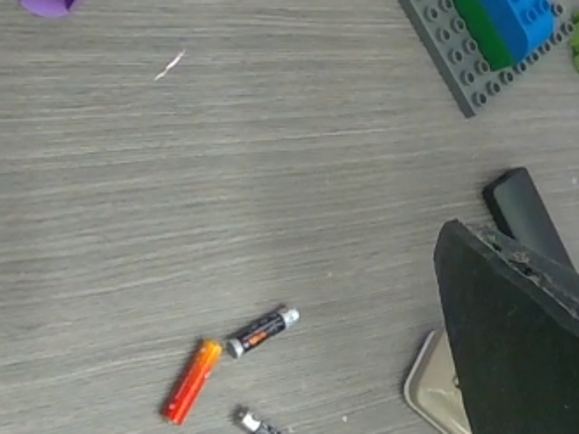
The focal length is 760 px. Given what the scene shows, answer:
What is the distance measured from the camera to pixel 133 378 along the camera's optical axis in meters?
0.37

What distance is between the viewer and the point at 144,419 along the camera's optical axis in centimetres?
37.2

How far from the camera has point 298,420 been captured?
16.35 inches

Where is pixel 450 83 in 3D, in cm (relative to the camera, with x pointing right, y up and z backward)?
(10.5, 8.8, -49.6)

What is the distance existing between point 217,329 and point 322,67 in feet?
0.55

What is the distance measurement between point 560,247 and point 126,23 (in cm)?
32.0

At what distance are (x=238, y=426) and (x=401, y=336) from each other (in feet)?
0.38

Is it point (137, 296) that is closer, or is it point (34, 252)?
point (34, 252)

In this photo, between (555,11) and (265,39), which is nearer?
(265,39)

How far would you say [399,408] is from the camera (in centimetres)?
45.0

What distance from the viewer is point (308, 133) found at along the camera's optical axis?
43.9 centimetres

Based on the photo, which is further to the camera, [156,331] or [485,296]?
[156,331]

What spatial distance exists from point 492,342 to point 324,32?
0.35 metres

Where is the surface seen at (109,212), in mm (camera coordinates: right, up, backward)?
(-90, 2, -374)

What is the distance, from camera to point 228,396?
1.299 feet

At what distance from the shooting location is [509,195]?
50.1cm

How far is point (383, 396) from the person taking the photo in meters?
0.45

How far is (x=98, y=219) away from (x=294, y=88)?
5.55 inches

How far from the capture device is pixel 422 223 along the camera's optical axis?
1.557 ft

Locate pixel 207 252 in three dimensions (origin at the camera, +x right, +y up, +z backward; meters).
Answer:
(-0.044, -0.018, -0.398)

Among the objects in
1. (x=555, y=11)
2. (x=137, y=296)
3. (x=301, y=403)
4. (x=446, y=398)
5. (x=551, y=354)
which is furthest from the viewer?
(x=555, y=11)

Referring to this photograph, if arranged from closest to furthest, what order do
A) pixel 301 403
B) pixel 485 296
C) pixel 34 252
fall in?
1. pixel 485 296
2. pixel 34 252
3. pixel 301 403
